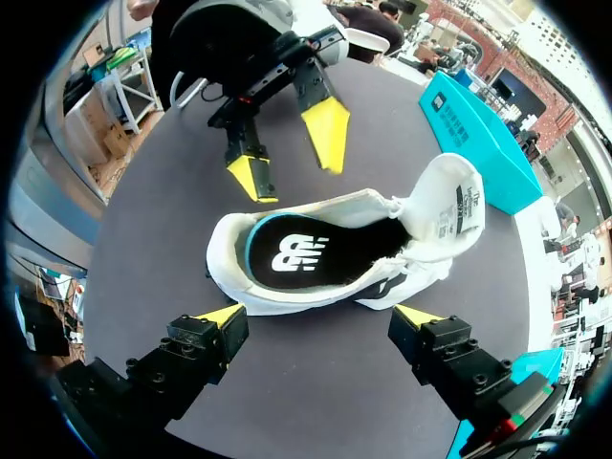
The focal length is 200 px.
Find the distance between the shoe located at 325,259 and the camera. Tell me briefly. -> The depth of the shoe located at 325,259 is 175 mm.
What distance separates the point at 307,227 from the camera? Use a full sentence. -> From the lens, the point at 307,227 is about 162 mm away.
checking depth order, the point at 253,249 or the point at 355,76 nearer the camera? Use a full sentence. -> Between the point at 355,76 and the point at 253,249, the nearer to the camera turns out to be the point at 253,249.
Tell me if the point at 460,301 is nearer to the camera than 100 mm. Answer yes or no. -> no
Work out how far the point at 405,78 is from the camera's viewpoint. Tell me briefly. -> The depth of the point at 405,78 is 579 mm.
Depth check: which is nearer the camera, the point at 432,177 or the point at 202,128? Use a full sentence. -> Of the point at 432,177 and the point at 202,128, the lower depth value goes to the point at 432,177.
